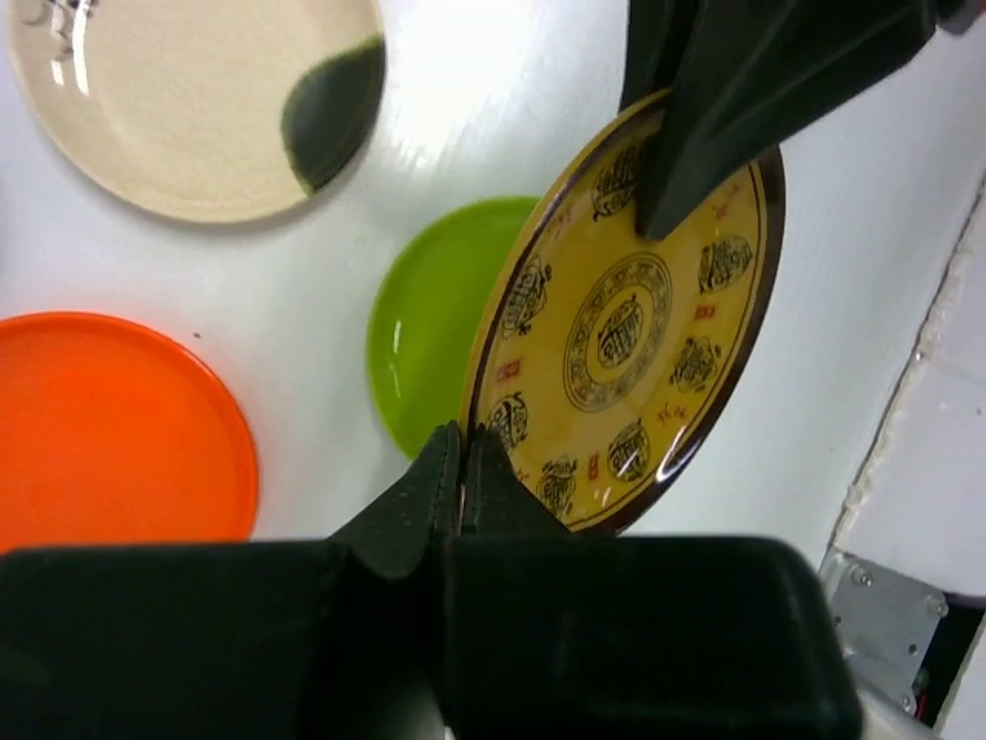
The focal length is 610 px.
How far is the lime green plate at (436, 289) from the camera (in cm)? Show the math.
Physical span: about 11.7 cm
Opposite edges: (389, 431), (474, 203)
Apparent span = sqrt((474 - 389)^2 + (431 - 203)^2) = 243 px
Depth = focal length * physical span / apparent span = 610 * 11.7 / 243 = 29.4 cm
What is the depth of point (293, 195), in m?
0.280
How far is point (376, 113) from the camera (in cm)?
28.2
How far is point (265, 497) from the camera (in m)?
0.293
